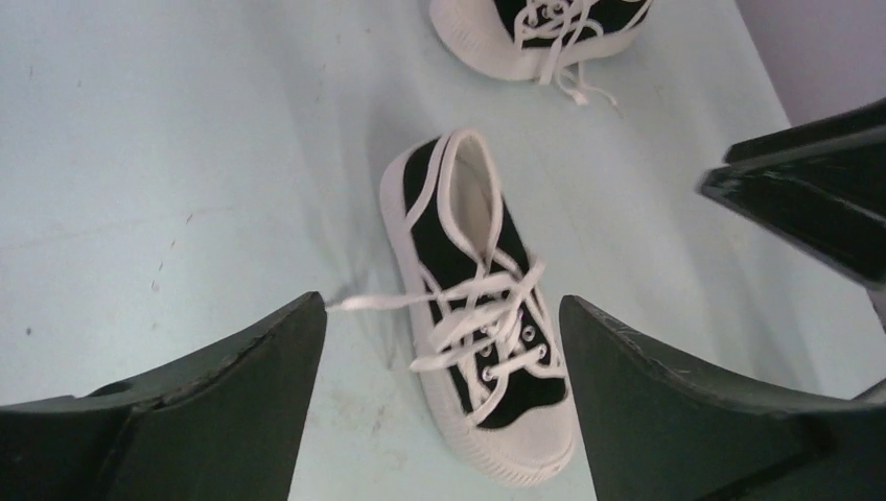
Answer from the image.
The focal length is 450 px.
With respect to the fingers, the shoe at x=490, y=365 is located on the right.
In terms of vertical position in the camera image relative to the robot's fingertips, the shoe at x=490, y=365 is further down.
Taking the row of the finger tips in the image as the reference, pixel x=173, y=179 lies above it.
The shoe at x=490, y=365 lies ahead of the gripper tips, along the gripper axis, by 4.6 cm.
